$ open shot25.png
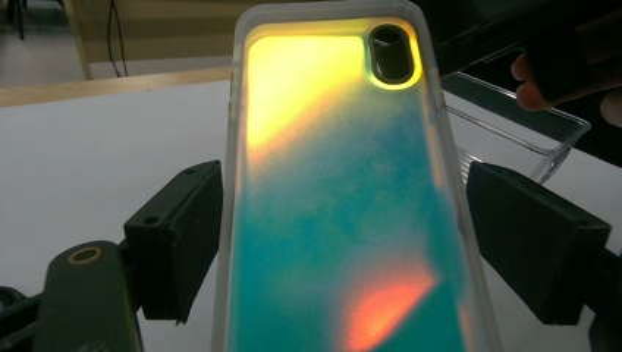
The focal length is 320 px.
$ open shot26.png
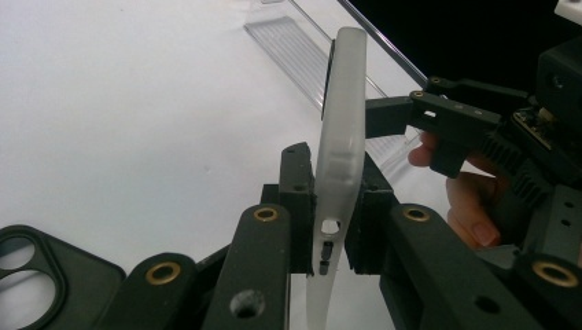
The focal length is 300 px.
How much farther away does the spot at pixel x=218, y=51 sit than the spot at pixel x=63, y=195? 0.136 meters
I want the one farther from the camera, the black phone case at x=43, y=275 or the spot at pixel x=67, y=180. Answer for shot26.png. the spot at pixel x=67, y=180
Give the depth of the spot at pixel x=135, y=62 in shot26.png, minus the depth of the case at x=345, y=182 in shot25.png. 0.190 meters
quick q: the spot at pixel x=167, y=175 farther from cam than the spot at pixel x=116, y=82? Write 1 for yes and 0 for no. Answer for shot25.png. 0
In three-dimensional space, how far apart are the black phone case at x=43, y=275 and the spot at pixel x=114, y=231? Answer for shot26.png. 0.042 meters
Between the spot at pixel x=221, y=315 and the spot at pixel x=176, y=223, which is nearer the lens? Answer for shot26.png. the spot at pixel x=221, y=315
